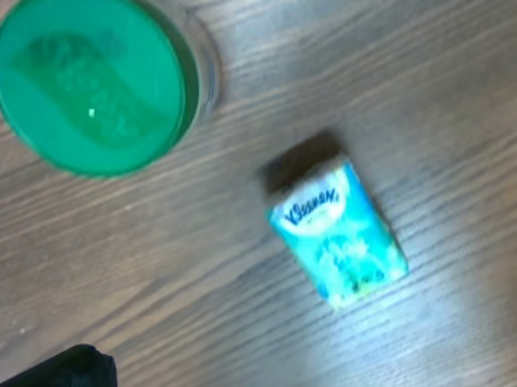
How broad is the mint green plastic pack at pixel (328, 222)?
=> 4.8 centimeters
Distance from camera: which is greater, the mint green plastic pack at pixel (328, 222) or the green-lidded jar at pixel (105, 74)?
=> the mint green plastic pack
